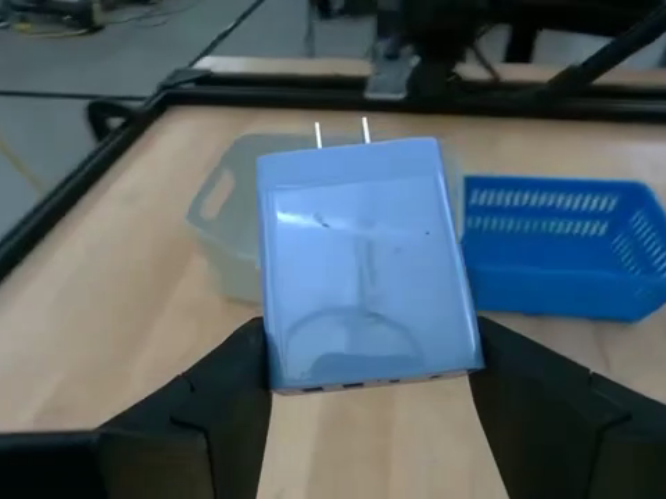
1. What's the depth of the point at <50, 67> in this frame?
[1] 5545 millimeters [2] 3025 millimeters
[2] 3025 millimeters
2. Quick one: the point at <557, 294> or the point at <81, 69>, which is farther out from the camera?
[1] the point at <81, 69> [2] the point at <557, 294>
[1] the point at <81, 69>
3. Range to the point at <0, 49>?
[1] 3316 millimeters [2] 1823 millimeters [3] 1002 millimeters
[1] 3316 millimeters
